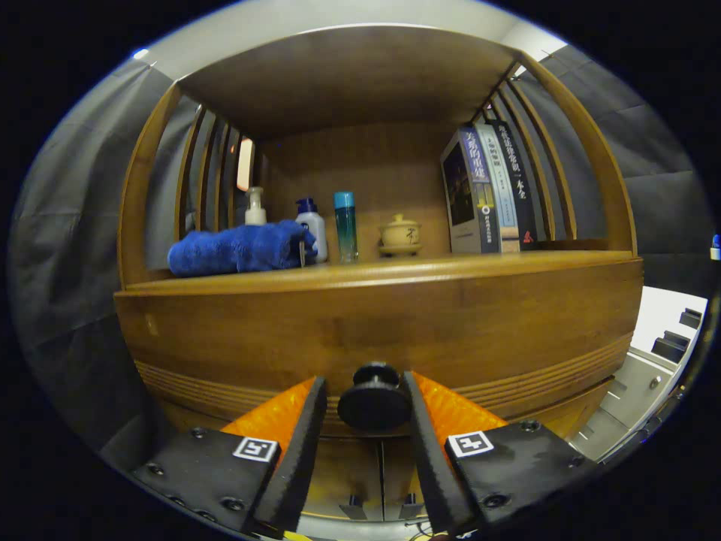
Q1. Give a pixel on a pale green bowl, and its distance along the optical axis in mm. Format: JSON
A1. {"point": null, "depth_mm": null}

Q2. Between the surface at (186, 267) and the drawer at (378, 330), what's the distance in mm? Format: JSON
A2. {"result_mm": 248}

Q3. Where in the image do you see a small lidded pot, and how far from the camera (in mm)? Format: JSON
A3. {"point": [399, 236], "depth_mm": 439}

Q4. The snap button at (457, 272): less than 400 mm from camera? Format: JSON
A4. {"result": null}

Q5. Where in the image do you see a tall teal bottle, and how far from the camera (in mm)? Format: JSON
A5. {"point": [346, 225], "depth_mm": 457}

